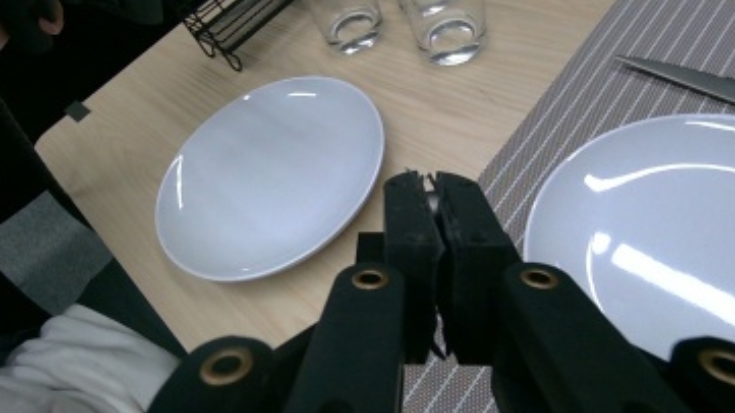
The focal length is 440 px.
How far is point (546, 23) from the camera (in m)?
0.399
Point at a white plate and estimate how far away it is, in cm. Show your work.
Position in the image: (273, 171)
Endpoints: (170, 254), (372, 102)
Apparent span = √((372 - 170)² + (254 - 102)²) = 253 px
Physical span ≈ 19.8 cm
Distance from the camera = focal length · physical span / apparent span = 440 · 19.8 / 253 = 34.4 cm
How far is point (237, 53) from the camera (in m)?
0.518
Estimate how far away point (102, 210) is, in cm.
42.5
